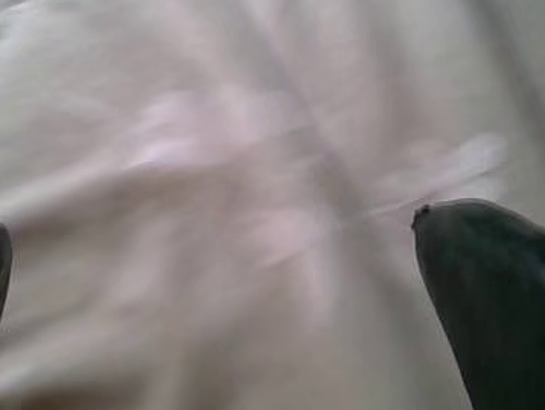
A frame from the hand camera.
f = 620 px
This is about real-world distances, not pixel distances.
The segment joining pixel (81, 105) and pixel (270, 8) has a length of four inches.
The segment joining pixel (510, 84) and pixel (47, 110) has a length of seven inches.
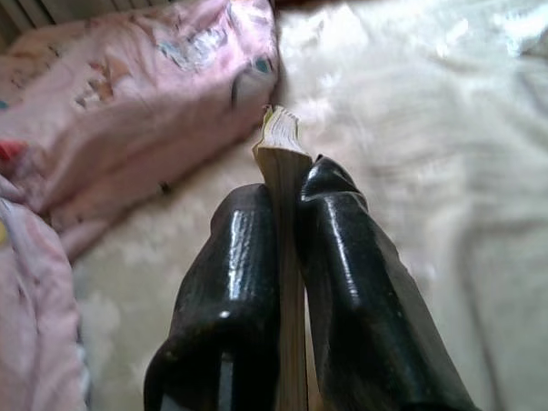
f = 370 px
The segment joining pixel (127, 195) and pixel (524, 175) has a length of eighteen inches.
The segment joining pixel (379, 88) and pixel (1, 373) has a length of twenty-one inches.
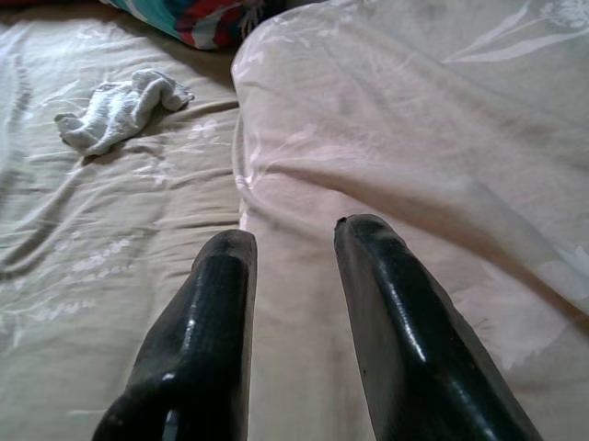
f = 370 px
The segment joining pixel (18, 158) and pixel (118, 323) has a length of thirteen inches.
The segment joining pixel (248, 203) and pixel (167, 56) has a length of eighteen inches.
